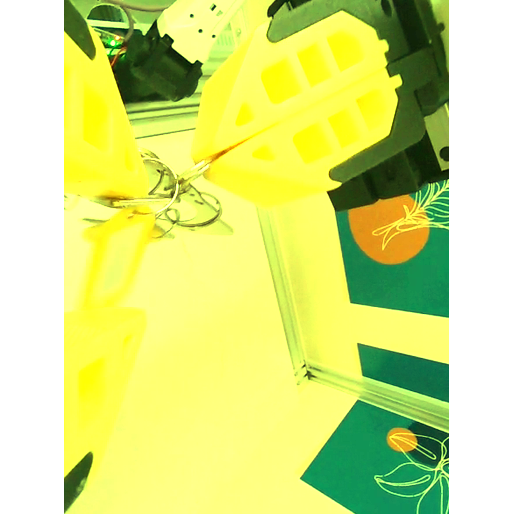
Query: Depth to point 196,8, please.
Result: About 388 mm.
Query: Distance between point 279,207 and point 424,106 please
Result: About 737 mm.
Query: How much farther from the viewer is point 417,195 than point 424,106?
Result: About 498 mm.
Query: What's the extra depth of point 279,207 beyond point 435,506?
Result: About 247 mm.
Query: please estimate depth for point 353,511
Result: About 622 mm.
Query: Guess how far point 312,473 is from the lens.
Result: About 707 mm.
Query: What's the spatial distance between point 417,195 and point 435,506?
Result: About 540 mm.
